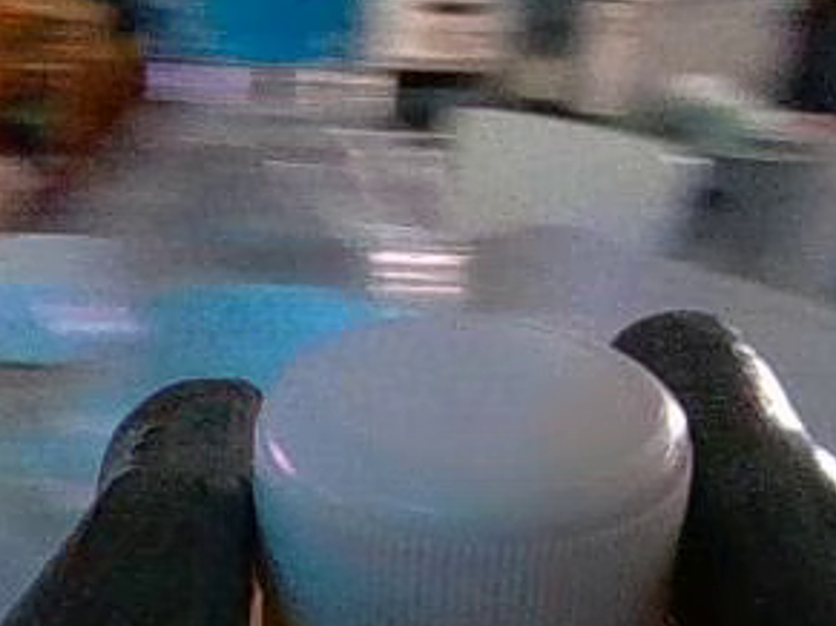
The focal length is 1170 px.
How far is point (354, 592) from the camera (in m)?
0.070
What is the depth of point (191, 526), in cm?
7.2
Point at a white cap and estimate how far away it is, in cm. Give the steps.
Location: (472, 478)
Opposite edges: (257, 496), (670, 565)
Size in pixels = √((670 - 257)² + (565 - 496)²) = 419 px
Actual size ≈ 2.6 cm
Depth = focal length × actual size / size in pixels = 1170 × 2.6 / 419 = 7.3 cm
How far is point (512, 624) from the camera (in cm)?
6.8
